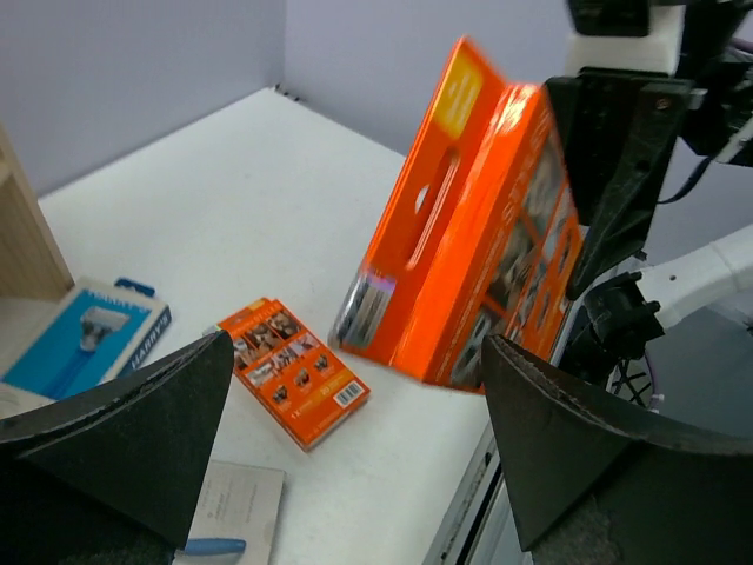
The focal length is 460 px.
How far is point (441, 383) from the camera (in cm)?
14.7
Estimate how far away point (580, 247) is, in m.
0.26
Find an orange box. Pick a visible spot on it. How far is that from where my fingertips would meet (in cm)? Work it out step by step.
Where the fingertips would meet: at (358, 341), depth ~ 14.9 cm
Orange box: at (474, 247), depth ~ 13.7 cm
Forward = object depth - fingertip depth = 13.7 - 14.9 = -1.2 cm
Right of the fingertips ~ 3.5 cm
Down from the fingertips ~ -2.9 cm
Distance = sqrt(forward**2 + right**2 + down**2) = sqrt((-1.2)**2 + 3.5**2 + (-2.9)**2) = 4.7 cm
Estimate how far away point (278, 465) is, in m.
0.49
